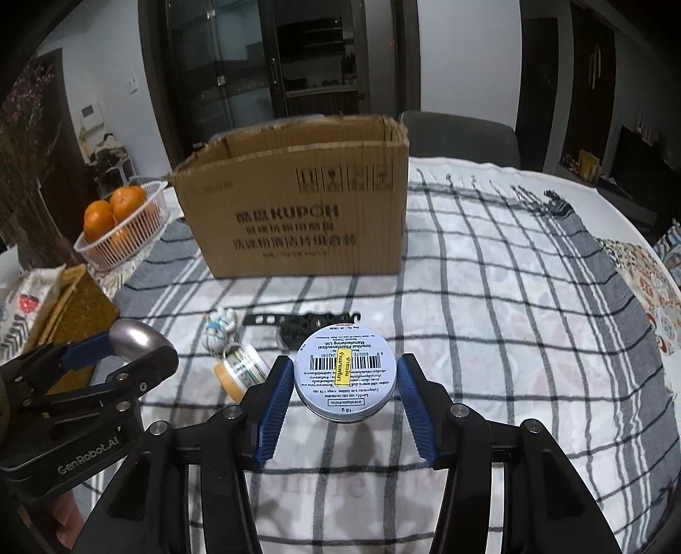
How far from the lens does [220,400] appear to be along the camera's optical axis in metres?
0.205

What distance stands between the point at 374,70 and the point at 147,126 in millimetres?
1451

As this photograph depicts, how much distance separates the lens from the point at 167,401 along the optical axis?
202 mm

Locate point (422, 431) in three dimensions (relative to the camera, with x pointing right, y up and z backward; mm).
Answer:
(26, -45, -75)

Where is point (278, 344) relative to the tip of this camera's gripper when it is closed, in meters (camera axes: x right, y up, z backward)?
(-0.060, -0.009, -0.099)

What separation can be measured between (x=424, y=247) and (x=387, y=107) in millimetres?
1419

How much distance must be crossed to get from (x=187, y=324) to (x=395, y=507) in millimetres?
278

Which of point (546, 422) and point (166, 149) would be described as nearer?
point (546, 422)

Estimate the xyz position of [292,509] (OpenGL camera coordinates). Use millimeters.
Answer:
(-38, -158, -142)

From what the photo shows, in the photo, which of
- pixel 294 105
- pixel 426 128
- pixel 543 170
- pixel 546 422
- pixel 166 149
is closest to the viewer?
pixel 546 422

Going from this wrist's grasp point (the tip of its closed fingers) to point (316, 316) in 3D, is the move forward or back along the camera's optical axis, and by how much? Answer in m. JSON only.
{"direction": "forward", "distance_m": 0.100}

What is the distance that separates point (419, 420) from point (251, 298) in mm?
247

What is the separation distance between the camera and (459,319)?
0.244 meters

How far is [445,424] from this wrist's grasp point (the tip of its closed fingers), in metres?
0.067

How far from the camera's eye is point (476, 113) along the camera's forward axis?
3.411ft

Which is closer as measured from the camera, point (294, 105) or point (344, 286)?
point (344, 286)

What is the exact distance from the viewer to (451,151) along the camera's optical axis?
56.6 cm

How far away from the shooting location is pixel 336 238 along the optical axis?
0.252m

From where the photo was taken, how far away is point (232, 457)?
0.176ft

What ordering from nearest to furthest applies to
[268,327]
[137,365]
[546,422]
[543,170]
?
[137,365]
[546,422]
[268,327]
[543,170]

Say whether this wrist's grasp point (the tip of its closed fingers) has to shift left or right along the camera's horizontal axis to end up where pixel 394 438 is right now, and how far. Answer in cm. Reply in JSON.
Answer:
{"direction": "right", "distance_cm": 3.7}

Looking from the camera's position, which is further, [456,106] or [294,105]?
[294,105]

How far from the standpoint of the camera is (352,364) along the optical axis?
0.386 ft

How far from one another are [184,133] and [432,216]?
69.31 inches

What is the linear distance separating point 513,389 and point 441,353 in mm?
79

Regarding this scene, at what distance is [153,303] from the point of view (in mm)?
295

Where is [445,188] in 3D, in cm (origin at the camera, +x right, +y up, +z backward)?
(19.0, 19.7, -44.0)
